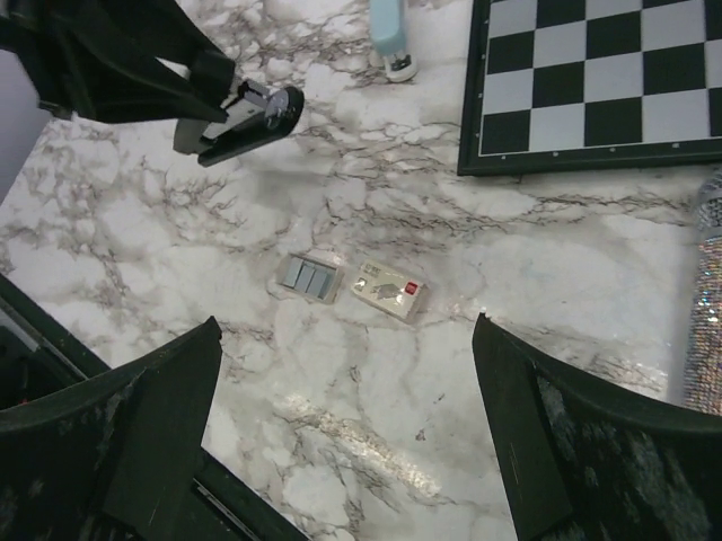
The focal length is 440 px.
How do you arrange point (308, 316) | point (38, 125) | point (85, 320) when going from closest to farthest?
point (308, 316) < point (85, 320) < point (38, 125)

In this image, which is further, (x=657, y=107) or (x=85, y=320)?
(x=85, y=320)

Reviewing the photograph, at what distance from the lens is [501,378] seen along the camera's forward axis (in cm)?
11.9

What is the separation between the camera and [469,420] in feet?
1.002

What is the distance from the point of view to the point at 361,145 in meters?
0.405

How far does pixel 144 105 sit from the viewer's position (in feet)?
0.857

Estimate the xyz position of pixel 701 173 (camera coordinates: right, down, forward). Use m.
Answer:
(0.222, -0.066, 0.288)

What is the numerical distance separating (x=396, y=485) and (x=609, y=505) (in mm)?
271

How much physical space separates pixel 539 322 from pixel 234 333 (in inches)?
10.32

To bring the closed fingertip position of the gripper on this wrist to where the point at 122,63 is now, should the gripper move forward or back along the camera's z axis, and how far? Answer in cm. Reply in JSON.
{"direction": "forward", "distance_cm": 7.4}

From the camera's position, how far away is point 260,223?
0.429 m

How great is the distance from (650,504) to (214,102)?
0.963 ft

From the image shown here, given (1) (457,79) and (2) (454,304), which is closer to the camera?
(2) (454,304)

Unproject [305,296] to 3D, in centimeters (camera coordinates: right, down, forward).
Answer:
(-5.1, 2.1, 38.6)

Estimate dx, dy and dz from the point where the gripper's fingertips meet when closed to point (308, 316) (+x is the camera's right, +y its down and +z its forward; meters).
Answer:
(-0.041, 0.017, 0.231)

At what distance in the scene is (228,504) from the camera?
362 mm

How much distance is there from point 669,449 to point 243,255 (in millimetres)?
405

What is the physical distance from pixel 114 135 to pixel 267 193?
0.283 m

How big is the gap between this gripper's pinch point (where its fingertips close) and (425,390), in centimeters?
19.3

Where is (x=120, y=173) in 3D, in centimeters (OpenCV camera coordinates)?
(-30.1, -12.3, 54.2)

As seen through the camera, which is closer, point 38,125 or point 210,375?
point 210,375

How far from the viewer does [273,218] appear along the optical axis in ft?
1.391

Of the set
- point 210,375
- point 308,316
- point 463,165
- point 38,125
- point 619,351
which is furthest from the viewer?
point 38,125

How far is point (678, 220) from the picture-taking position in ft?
0.942

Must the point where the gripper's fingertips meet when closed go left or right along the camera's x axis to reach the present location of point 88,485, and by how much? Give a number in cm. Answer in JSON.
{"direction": "left", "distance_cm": 4.3}

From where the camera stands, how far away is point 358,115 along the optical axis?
1.366 feet

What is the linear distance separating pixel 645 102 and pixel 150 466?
0.347 m
